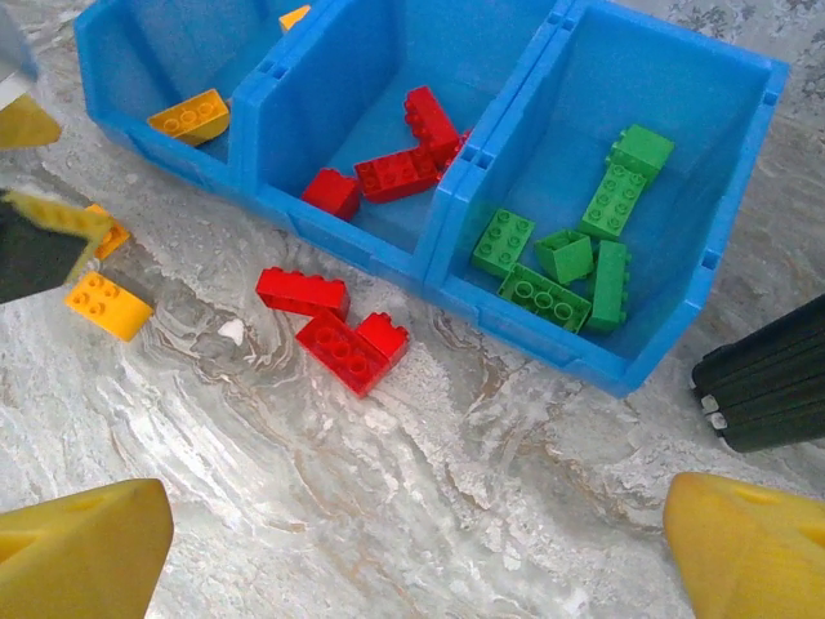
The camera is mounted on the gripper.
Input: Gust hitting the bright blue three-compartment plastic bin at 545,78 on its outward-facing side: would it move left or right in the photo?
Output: Left.
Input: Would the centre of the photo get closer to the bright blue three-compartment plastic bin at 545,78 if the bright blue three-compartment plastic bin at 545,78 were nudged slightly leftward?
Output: Yes.
